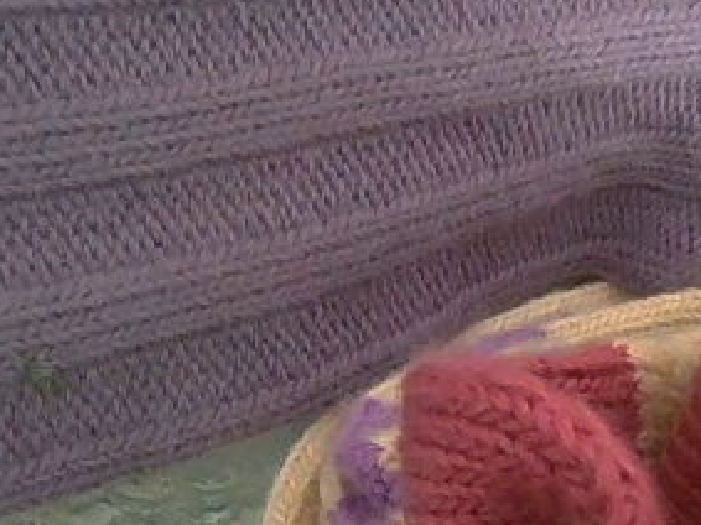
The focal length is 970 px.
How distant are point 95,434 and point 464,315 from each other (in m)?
0.04

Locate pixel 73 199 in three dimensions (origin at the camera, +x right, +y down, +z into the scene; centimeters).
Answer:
(-2.2, -0.5, 8.0)

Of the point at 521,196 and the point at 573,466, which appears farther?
the point at 521,196

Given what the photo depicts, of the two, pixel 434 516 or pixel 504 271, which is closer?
pixel 434 516

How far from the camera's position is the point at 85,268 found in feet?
0.27

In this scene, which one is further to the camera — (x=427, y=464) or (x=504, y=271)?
(x=504, y=271)

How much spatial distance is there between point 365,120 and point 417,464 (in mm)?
31

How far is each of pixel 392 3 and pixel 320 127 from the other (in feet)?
0.04

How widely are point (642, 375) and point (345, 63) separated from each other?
38 mm

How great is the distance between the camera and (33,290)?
0.264 feet

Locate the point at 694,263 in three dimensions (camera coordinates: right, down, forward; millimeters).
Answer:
(38, 0, 104)

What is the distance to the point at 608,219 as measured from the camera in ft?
0.34

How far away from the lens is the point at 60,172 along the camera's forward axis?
7.9cm

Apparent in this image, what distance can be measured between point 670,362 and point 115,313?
0.05 m

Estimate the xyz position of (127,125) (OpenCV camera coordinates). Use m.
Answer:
(-0.017, -0.011, 0.080)

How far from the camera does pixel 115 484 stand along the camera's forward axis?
0.313ft

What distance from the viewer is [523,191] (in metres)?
0.10

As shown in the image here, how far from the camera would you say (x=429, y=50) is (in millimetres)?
88

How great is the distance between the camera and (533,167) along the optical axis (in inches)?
3.84

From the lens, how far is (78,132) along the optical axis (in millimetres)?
79
